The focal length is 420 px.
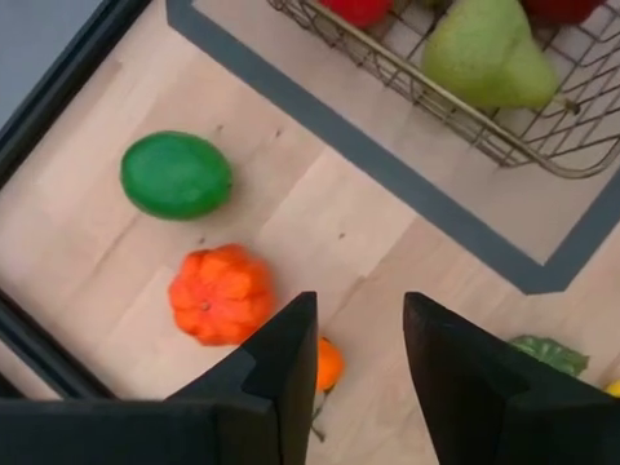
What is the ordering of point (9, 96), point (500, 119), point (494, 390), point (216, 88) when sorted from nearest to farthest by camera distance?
point (494, 390)
point (500, 119)
point (216, 88)
point (9, 96)

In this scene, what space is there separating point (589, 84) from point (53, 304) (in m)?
0.484

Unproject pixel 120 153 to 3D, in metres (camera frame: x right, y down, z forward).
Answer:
(-0.165, -0.069, 0.370)

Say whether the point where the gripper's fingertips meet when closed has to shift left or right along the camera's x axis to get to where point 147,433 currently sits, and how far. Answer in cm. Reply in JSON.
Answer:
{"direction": "left", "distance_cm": 2.8}

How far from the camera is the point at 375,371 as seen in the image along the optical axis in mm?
332

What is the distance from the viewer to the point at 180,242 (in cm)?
35.9

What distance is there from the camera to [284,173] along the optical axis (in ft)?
1.152

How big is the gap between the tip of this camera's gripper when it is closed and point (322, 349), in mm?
205

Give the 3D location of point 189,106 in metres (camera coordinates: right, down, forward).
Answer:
(-0.104, -0.109, 0.365)

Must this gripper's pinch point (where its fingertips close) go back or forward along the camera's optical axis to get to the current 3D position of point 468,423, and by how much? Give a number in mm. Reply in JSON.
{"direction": "back", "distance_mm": 40}

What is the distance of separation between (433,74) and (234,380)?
0.282 m

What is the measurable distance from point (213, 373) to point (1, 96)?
1.653 metres

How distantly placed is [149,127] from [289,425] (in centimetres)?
35.4

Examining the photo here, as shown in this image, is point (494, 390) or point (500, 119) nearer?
point (494, 390)

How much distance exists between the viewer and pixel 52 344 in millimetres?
359

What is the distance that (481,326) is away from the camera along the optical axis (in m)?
0.324

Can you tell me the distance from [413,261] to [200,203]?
0.171 m

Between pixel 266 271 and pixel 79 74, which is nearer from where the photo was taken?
pixel 266 271

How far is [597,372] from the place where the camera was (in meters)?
0.311

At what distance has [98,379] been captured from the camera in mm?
360

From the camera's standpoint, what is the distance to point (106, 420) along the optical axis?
0.117ft

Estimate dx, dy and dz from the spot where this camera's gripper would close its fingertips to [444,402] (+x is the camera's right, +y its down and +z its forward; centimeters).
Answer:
(1.2, 1.2, -3.0)

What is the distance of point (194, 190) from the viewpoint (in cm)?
30.1

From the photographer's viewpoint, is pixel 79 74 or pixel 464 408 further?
pixel 79 74

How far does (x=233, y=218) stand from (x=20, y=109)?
0.672ft

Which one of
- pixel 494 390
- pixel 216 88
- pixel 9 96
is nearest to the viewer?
pixel 494 390

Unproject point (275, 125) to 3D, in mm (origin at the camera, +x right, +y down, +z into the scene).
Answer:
(-29, -90, 355)
